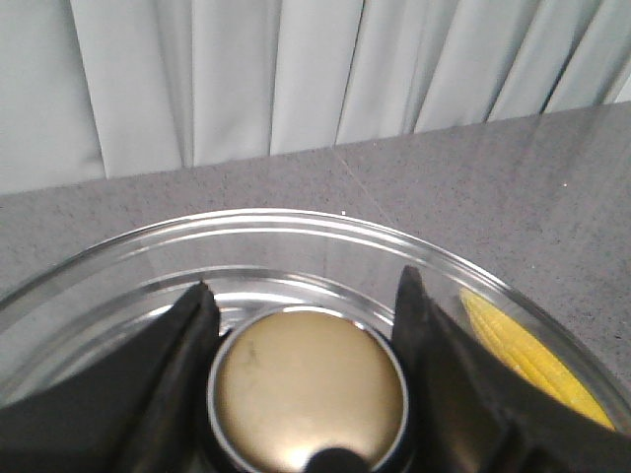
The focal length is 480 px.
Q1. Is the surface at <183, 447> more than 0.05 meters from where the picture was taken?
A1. Yes

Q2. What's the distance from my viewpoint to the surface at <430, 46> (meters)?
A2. 0.603 meters

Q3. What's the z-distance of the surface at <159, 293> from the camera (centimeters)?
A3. 19.6 centimeters

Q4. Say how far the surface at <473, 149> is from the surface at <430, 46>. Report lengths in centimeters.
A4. 16.0 centimeters

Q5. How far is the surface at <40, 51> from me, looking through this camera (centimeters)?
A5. 41.8 centimeters

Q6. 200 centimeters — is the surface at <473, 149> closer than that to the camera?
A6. Yes

